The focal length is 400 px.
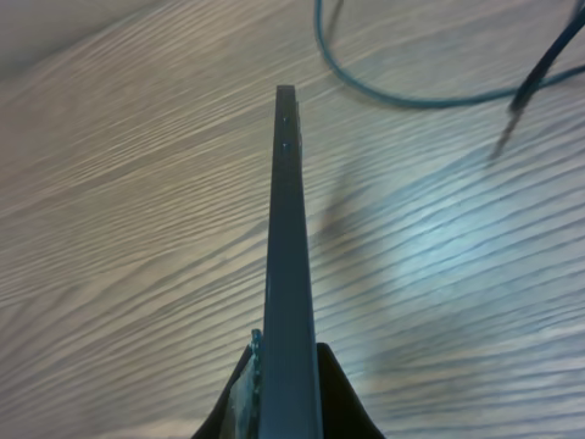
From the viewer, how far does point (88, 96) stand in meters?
0.39

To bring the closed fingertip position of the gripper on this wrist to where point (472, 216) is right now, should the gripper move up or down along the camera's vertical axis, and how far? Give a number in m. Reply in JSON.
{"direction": "up", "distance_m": 0.036}

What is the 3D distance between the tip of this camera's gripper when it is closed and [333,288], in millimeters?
177

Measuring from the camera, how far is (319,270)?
275 mm

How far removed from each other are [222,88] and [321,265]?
177 millimetres

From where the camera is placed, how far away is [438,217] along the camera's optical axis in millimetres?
258

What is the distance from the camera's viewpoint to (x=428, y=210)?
261 mm

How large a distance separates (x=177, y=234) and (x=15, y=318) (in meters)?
0.17

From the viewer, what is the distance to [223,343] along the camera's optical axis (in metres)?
0.28

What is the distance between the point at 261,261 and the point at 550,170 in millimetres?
200

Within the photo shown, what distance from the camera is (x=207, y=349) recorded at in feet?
0.94

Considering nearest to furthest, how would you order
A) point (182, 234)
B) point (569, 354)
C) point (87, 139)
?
point (569, 354)
point (182, 234)
point (87, 139)

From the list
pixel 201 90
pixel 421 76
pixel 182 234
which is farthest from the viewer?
pixel 201 90

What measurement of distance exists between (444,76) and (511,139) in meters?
0.07

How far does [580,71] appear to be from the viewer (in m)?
0.25

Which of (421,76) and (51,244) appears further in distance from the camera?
(51,244)

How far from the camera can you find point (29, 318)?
1.138 ft

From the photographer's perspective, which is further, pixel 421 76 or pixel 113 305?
pixel 113 305

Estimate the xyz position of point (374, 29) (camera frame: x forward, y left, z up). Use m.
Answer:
(0.306, -0.064, 0.148)

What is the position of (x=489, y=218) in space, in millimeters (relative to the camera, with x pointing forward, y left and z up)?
(248, -125, 0)

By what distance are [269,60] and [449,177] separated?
17.6 centimetres

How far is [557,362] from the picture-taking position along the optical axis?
0.22 meters

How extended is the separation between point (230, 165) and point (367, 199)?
0.11 meters

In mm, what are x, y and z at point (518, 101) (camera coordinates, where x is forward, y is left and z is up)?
(259, -151, 79)

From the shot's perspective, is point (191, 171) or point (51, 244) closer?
point (191, 171)

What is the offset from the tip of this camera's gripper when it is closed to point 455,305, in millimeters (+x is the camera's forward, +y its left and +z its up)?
(147, -99, -19)

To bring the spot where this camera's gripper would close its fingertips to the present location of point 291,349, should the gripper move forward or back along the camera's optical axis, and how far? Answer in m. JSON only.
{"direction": "back", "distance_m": 0.027}
